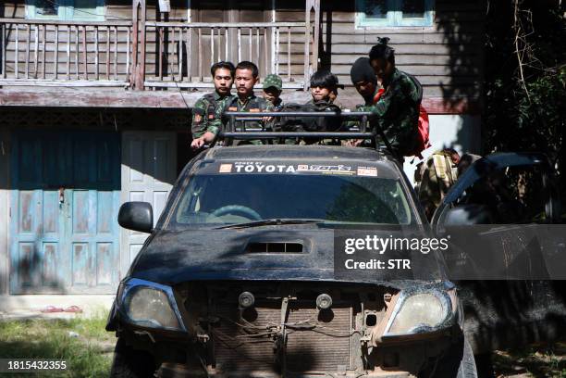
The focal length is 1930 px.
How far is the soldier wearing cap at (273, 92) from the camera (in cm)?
1778.1
